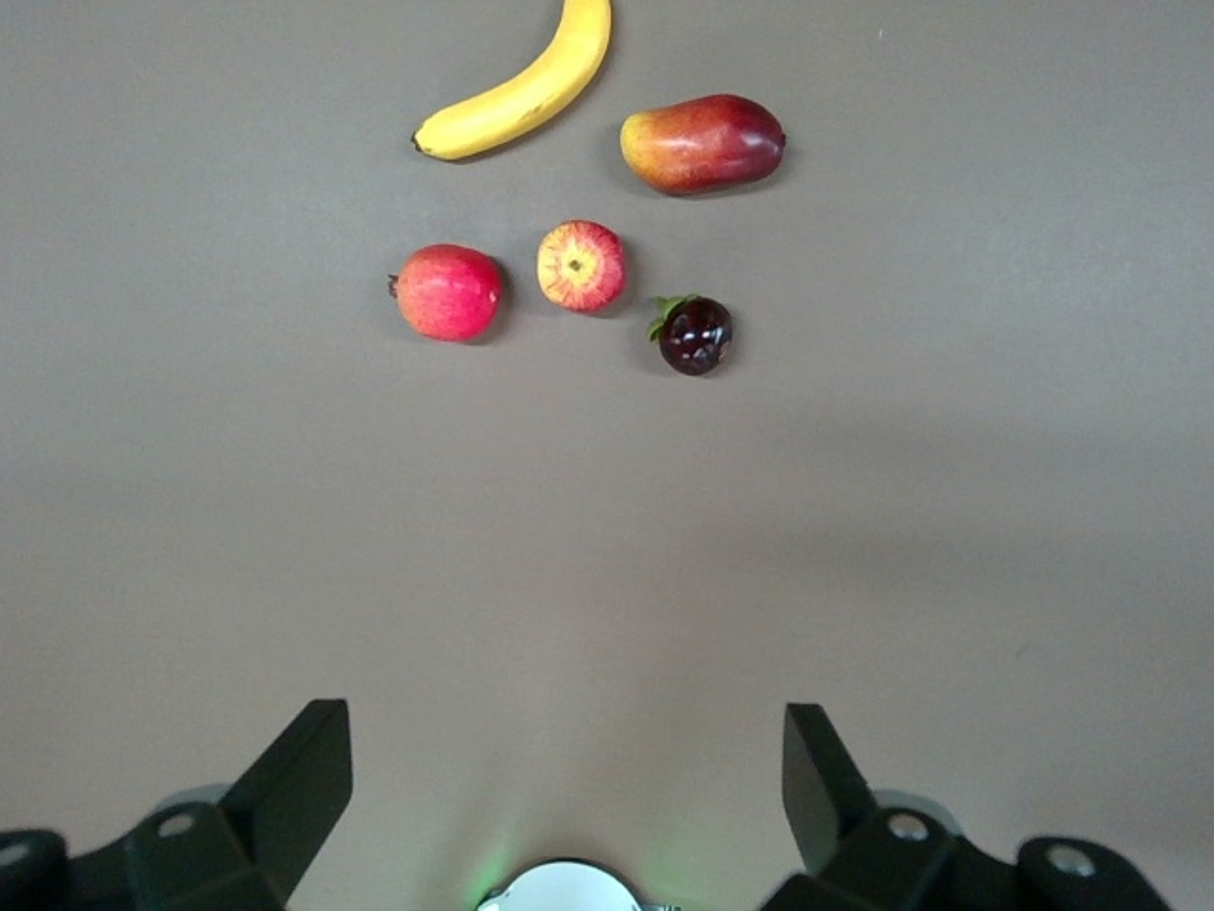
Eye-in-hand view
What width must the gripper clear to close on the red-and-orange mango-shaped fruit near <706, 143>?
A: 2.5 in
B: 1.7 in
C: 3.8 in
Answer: A
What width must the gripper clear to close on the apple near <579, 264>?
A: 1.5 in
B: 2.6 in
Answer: B
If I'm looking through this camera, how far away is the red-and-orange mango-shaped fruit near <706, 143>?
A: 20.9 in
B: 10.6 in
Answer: A
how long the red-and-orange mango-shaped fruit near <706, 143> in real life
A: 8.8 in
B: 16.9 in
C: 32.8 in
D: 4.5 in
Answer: D
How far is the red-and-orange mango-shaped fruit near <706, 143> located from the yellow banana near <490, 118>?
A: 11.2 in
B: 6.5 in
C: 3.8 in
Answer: B
